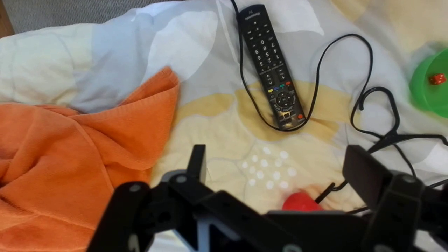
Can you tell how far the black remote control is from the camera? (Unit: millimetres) 418
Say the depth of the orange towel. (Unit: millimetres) 375
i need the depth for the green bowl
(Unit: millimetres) 453
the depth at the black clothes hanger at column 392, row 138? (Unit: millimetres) 463
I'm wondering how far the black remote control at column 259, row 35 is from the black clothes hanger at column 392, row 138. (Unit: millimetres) 302
